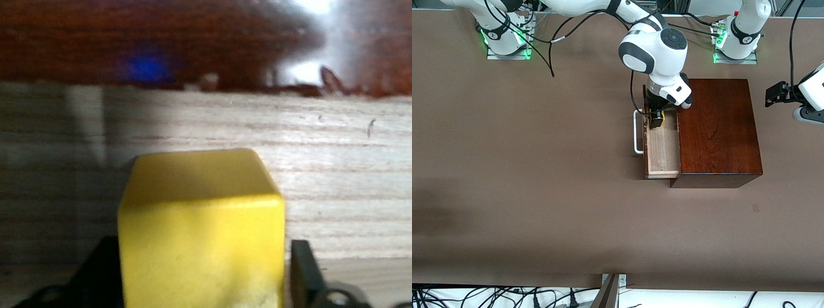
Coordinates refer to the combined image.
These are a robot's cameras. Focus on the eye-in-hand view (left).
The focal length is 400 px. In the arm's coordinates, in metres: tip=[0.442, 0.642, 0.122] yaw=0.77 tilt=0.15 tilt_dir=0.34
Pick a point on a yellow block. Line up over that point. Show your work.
Yellow block: pixel (201, 245)
Spot straight below the gripper: (208, 257)
Error right in the image ~ -0.005 m
Error up in the image ~ 0.028 m
Image right, in the arm's axes = (cos(yaw), sin(yaw)) = (cos(0.77), sin(0.77)) = (0.718, 0.696)
Image up, in the arm's axes = (-sin(yaw), cos(yaw)) = (-0.696, 0.718)
Move = error right * image right + error up * image up = -0.005 * (0.718, 0.696) + 0.028 * (-0.696, 0.718) = (-0.023, 0.017) m
Target = tip + move = (0.442, 0.642) + (-0.023, 0.017) = (0.419, 0.659) m
Distance to move = sqrt((-0.023)**2 + 0.017**2) = 0.029 m
Lined up before moving (within 0.02 m)? 0.029 >= 0.02, so no
